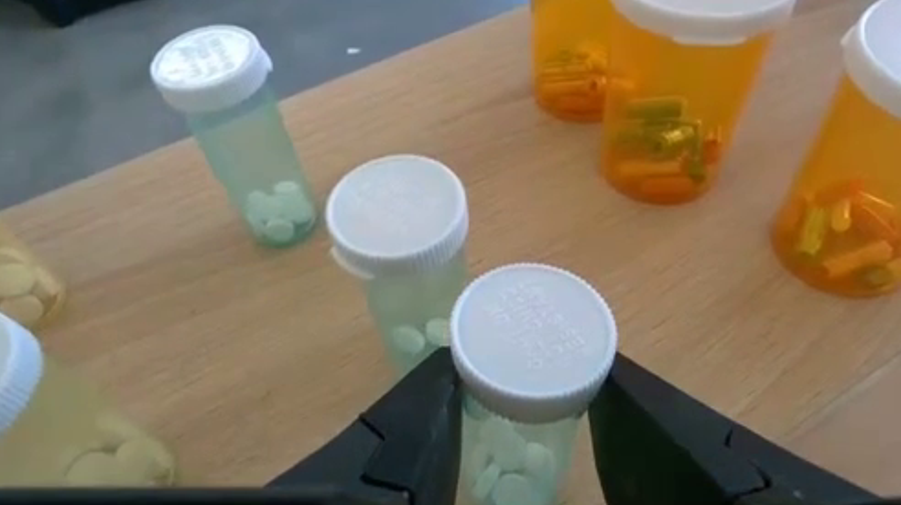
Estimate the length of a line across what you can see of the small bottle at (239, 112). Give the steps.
True span ≈ 6.0 cm
Endpoints: (188, 34), (313, 226)
Span in pixels = √((313 − 188)² + (226 − 34)²) = 229 px
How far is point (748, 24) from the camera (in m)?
0.137
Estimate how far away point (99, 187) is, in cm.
19.6
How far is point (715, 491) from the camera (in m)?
0.062
